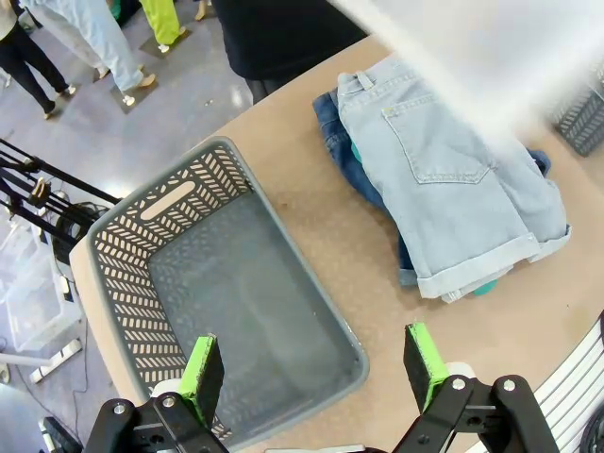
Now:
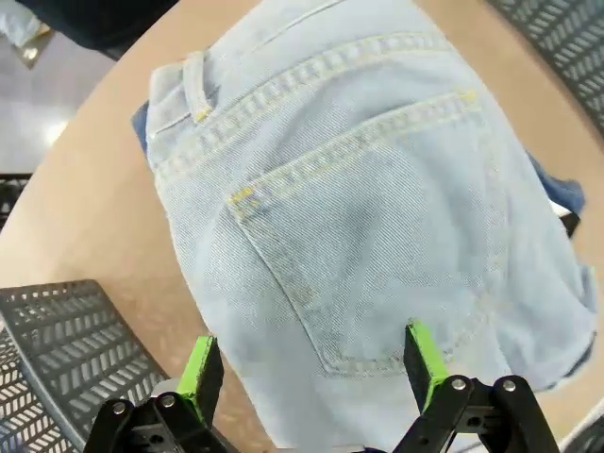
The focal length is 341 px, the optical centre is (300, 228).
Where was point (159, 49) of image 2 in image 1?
[318, 80]
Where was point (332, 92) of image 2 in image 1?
[421, 83]
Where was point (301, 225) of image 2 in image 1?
[410, 121]
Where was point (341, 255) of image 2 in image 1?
[425, 134]
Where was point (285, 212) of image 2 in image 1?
[404, 117]
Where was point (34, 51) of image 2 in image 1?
[132, 99]
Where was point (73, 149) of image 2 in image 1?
[253, 121]
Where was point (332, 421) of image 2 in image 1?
[423, 208]
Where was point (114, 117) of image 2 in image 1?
[287, 108]
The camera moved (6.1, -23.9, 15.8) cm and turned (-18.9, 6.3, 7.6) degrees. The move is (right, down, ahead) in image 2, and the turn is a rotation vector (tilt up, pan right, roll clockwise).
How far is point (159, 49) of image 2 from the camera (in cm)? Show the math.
In image 1: (318, 80)
Lens distortion: too large to triangulate
Estimated depth ≈ 26.3 cm
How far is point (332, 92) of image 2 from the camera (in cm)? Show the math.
In image 1: (421, 83)
Lens distortion: too large to triangulate
Estimated depth ≈ 14.0 cm
